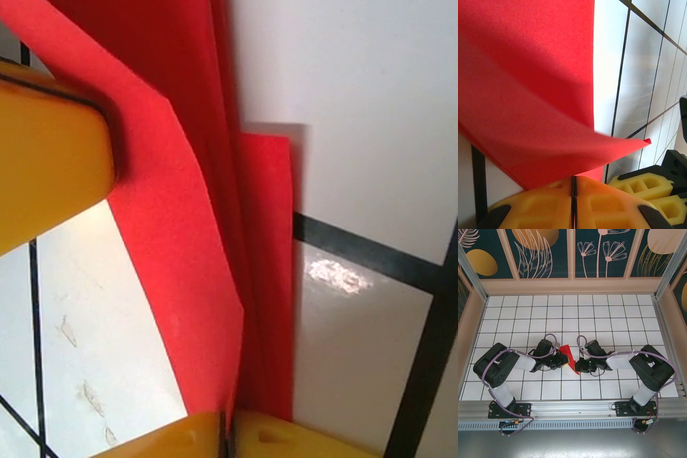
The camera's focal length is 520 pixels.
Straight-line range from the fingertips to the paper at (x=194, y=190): 4.6 centimetres.
